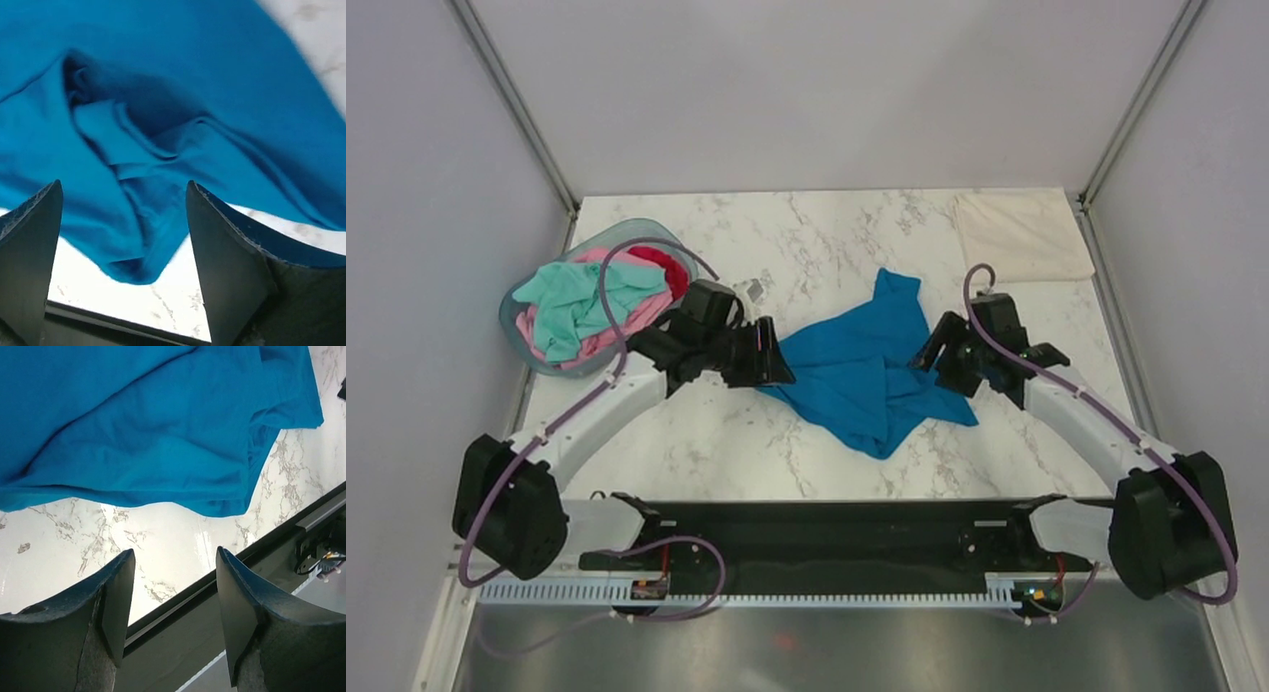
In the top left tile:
In gripper-forward terms, how far away is the blue t-shirt @ column 138, row 152 from the tips? A rough figure will do. Write numbers in words. -> four centimetres
